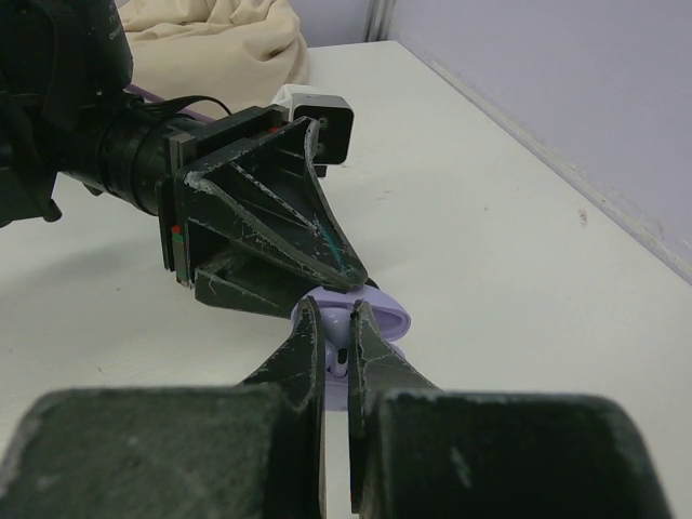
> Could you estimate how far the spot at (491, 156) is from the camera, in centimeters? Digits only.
54.4
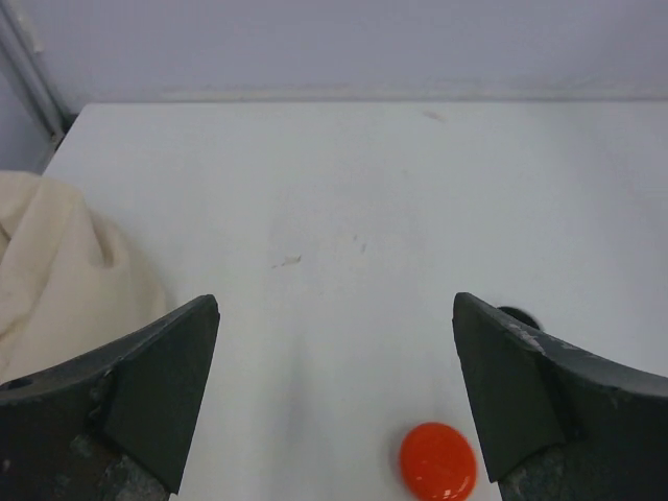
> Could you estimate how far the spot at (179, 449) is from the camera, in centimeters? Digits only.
11.2
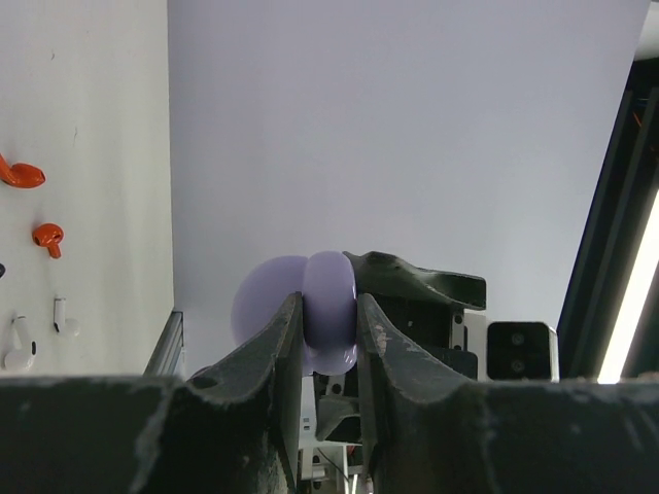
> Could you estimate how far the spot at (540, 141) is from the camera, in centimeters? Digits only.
84.3
